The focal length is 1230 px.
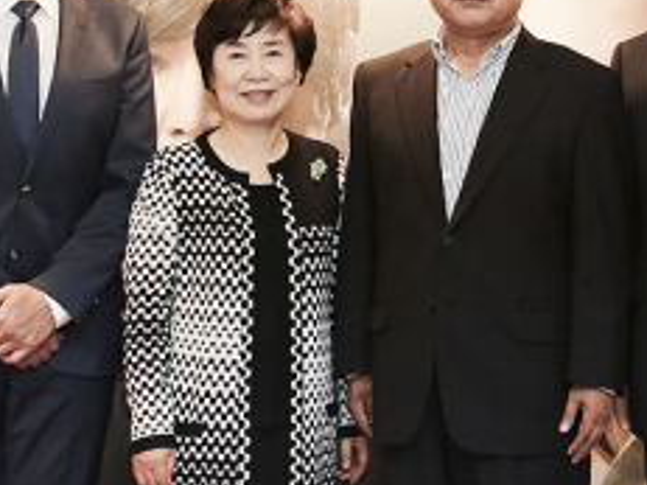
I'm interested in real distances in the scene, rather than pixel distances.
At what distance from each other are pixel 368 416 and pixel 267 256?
0.45 m

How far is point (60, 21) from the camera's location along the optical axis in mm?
3021

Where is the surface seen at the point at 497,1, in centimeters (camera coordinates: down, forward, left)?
(-53, 272, -38)

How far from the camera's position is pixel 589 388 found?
259cm

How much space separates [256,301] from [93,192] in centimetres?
57

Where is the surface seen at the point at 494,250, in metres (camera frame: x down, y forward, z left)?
(0.02, 2.64, -0.37)

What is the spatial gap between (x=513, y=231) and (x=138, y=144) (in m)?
0.95

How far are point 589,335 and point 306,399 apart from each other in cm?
63

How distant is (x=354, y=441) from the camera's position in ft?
9.21

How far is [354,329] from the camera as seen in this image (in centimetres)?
275

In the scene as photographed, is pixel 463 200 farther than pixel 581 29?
No

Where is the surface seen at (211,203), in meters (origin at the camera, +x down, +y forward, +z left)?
(-0.08, 2.69, 0.24)

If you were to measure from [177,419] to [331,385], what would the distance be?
0.35 meters

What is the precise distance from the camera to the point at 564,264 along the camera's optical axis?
2.67 metres

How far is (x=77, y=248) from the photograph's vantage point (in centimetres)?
287

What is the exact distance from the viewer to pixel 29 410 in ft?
9.47

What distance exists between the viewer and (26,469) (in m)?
2.89

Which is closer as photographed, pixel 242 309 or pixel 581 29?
pixel 242 309

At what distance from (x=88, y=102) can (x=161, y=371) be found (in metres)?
0.70

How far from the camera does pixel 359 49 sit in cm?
353
